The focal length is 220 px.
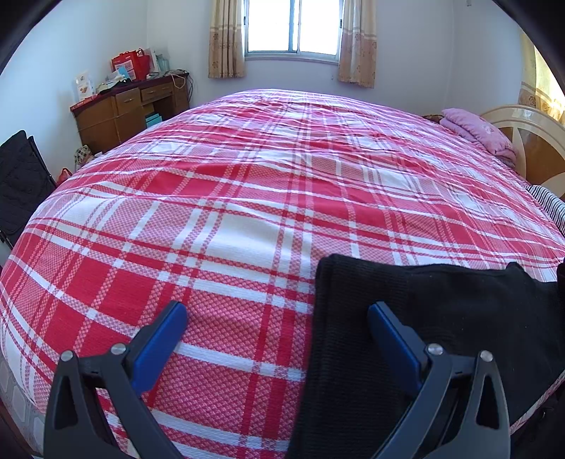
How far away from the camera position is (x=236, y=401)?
0.264ft

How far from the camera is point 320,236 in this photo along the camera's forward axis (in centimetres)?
16.3

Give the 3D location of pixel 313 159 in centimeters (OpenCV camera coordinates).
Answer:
(4.8, -10.5, 26.2)

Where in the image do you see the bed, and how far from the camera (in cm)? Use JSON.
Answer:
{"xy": [247, 212], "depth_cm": 16.5}

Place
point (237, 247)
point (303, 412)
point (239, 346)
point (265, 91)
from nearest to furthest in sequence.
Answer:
1. point (303, 412)
2. point (239, 346)
3. point (237, 247)
4. point (265, 91)

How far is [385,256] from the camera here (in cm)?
15.7

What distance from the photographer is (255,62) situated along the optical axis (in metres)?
1.62

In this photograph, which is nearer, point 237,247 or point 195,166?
point 237,247

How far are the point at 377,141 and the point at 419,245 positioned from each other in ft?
1.01

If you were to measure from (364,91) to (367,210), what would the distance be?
220.0cm

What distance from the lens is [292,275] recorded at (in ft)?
0.44

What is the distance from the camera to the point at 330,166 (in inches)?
10.06

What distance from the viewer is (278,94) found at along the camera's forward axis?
86.6cm

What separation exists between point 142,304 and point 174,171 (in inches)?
6.03

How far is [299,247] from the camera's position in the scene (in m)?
0.15

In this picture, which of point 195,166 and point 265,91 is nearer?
point 195,166

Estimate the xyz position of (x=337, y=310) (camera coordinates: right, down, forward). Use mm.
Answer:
(32, 35, 104)

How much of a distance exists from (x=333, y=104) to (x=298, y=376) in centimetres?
90.7
